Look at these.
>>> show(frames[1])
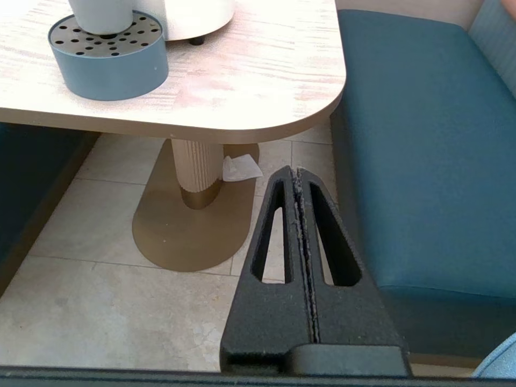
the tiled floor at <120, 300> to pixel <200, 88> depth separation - 55.1 cm
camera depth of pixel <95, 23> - 37.1 cm
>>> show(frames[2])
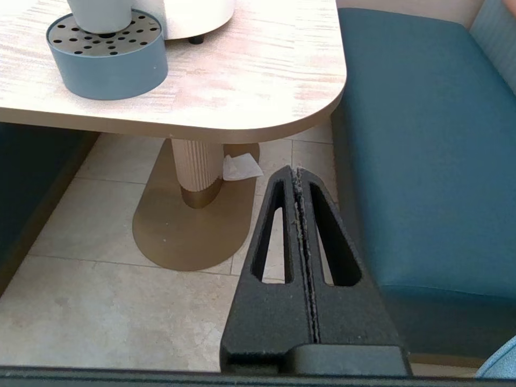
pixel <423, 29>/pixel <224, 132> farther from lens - Pixel <423, 29>
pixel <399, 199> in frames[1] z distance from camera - 69.2 cm
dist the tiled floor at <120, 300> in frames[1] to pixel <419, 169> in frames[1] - 83.1 cm
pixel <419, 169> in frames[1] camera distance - 75.1 cm
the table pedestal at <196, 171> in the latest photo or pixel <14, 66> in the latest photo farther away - The table pedestal at <196, 171> in the latest photo
